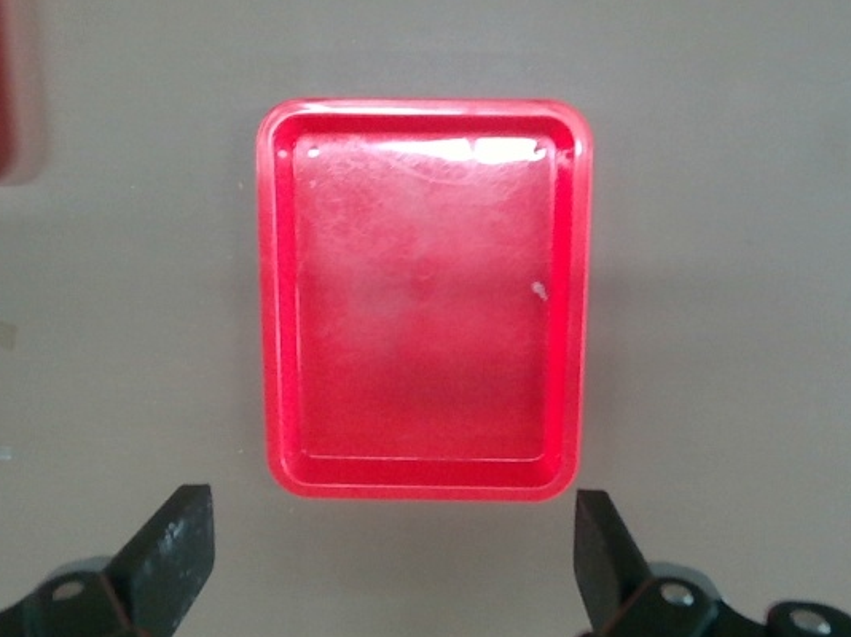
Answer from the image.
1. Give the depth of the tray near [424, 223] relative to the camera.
520 millimetres
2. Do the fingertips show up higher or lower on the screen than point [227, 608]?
Higher
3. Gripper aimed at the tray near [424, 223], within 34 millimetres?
No
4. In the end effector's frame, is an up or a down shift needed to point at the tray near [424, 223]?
Up
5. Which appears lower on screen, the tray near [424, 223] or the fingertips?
The fingertips
